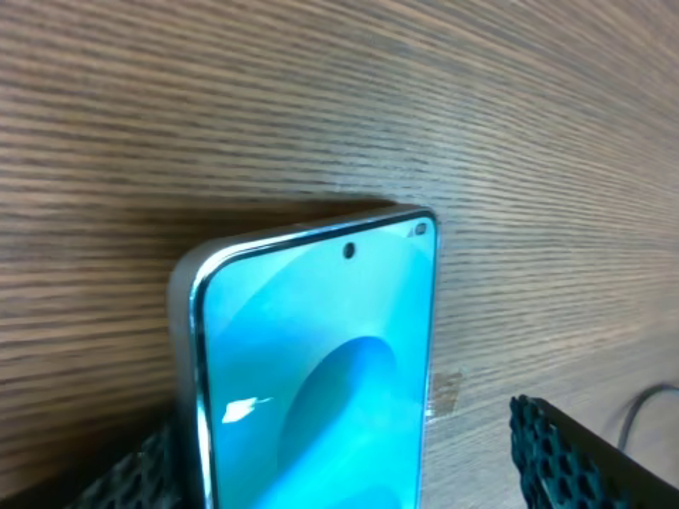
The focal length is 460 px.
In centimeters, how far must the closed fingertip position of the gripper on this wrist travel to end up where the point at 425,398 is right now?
3.6

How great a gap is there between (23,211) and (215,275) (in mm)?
31

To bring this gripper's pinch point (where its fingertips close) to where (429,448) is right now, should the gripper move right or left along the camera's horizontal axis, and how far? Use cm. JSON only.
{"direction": "right", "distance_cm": 2.5}

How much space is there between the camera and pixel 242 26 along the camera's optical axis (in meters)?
0.087

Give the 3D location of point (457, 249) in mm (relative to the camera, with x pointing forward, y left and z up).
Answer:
(136, -36, 1)

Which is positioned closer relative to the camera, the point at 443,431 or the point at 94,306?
the point at 94,306

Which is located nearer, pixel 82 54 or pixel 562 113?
pixel 82 54

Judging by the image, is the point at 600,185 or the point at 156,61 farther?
the point at 600,185

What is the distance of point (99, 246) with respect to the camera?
0.082 m

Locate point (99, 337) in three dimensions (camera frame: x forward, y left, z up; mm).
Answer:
(85, 43, -15)

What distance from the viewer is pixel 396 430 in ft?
0.396

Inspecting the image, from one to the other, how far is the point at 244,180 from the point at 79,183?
0.094 feet

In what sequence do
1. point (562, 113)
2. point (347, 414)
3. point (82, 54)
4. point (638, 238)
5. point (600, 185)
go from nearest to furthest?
1. point (82, 54)
2. point (347, 414)
3. point (562, 113)
4. point (600, 185)
5. point (638, 238)

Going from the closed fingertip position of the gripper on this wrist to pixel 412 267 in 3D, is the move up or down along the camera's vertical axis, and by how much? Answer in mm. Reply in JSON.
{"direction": "up", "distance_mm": 31}

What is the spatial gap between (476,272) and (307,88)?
79mm

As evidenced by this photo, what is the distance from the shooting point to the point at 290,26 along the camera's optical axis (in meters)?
0.092

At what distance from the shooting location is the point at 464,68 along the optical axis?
0.121m

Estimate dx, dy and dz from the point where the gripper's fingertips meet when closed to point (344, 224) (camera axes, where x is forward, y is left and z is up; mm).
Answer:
(1, 4, 40)

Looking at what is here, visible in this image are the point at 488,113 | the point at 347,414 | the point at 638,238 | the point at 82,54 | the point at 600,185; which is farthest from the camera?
the point at 638,238

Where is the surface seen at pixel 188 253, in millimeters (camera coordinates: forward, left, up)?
(85, 27, 0)

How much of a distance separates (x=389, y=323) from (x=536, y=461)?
0.138 ft

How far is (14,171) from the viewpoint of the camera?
73mm

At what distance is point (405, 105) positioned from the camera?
0.369 ft

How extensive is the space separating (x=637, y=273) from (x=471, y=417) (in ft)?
0.417

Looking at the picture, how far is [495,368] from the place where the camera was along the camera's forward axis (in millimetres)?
163

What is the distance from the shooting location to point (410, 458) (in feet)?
0.420

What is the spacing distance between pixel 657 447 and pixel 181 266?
367 millimetres
